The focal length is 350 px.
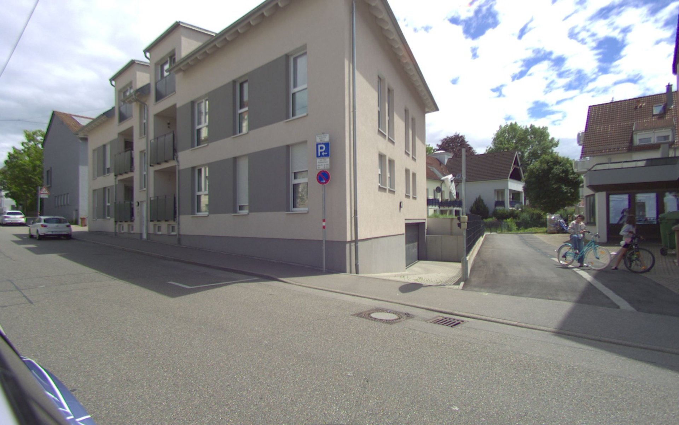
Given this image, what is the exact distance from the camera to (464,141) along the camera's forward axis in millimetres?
79619

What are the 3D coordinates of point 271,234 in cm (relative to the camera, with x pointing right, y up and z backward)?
(-211, -78, -1187)

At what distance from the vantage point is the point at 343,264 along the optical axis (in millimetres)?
9757

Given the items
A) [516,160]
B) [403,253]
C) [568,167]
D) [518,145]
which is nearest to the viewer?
[403,253]

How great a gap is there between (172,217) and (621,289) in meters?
16.5

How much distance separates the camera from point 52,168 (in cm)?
4533

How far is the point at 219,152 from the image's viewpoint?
46.4 ft

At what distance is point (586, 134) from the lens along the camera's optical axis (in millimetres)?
34211

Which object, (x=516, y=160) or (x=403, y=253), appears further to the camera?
(x=516, y=160)

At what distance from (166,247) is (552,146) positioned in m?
69.9

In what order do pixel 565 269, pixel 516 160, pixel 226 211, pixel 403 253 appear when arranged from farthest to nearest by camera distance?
pixel 516 160 → pixel 403 253 → pixel 226 211 → pixel 565 269

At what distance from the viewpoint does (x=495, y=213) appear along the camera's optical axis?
159 ft

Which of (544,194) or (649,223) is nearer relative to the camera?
(649,223)

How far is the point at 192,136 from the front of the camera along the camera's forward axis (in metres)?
15.9

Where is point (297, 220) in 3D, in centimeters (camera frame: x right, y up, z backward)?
(-114, -27, -1094)

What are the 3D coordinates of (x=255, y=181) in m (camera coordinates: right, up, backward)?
(-2.79, 1.03, -12.48)

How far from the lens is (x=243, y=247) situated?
13.0m

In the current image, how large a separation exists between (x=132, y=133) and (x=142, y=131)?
2.77 m

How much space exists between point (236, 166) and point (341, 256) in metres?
6.19

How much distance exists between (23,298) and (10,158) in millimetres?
66896

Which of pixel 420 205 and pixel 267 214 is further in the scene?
pixel 420 205

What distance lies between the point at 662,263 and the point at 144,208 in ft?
73.3

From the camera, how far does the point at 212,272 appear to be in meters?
10.4
